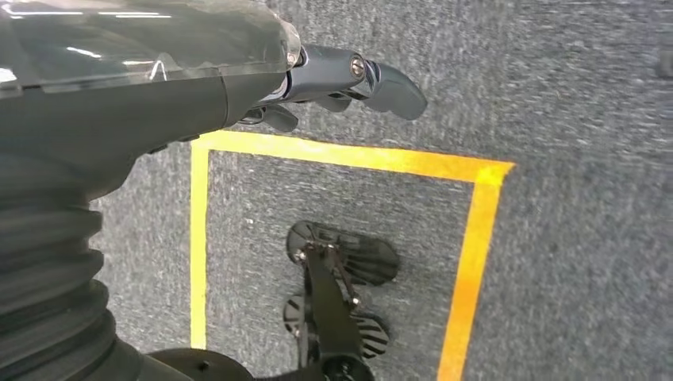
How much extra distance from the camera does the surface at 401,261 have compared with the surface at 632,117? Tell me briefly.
3.6cm farther.

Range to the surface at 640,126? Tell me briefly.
11.2cm from the camera.

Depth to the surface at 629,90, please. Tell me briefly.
11.1cm.

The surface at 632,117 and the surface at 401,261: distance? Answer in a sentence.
That's roughly 9.5cm.

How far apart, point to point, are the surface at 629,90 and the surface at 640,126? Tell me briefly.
Looks like 1.2cm.

